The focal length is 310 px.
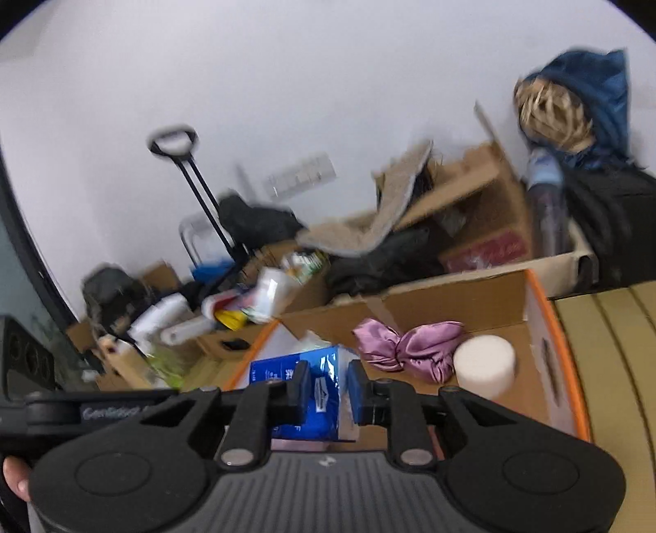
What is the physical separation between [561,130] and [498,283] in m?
0.51

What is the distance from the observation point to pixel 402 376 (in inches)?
12.38

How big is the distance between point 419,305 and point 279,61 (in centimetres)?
83.9

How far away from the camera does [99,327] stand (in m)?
1.10

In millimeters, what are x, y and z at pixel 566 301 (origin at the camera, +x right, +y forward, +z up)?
(281, 281, -6)

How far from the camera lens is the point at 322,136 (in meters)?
0.81

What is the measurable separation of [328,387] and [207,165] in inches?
42.78

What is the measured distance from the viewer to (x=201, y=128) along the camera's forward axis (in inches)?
35.47

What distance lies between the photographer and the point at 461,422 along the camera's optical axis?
6.9 cm

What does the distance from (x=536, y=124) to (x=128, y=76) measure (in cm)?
144.7

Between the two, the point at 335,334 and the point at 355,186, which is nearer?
the point at 335,334

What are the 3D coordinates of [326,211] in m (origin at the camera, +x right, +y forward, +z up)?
(-0.009, 0.952, 0.272)

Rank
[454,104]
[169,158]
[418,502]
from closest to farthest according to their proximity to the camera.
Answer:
1. [418,502]
2. [454,104]
3. [169,158]

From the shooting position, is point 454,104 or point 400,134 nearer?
point 454,104

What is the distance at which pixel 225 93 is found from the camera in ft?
2.63

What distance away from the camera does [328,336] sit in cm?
39.5

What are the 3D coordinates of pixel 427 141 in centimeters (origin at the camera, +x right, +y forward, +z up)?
(20.4, 55.4, 32.2)

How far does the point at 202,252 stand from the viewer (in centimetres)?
122.7

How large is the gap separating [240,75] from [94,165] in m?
1.00

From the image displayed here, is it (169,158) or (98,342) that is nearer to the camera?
(169,158)

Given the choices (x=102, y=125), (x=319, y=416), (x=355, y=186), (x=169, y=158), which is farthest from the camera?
(x=102, y=125)

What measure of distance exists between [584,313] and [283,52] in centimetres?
95.2

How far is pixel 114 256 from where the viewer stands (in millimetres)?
1437
